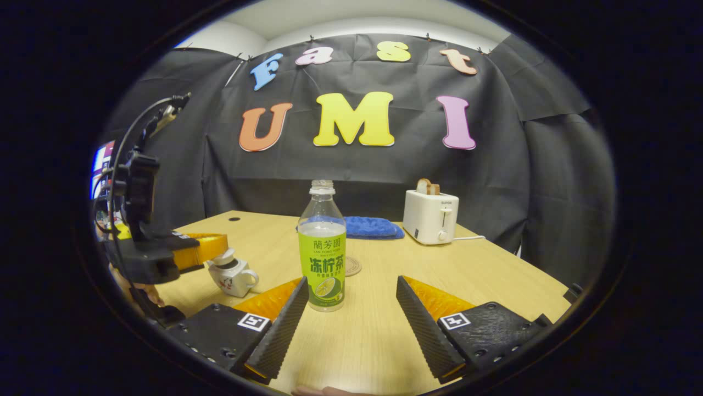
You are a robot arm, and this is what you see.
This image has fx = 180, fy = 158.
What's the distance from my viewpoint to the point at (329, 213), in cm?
20.6 centimeters
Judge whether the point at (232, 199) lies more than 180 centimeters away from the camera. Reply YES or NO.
NO
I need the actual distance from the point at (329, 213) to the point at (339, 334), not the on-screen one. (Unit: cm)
18.8 centimeters
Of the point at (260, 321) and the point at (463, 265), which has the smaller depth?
the point at (260, 321)
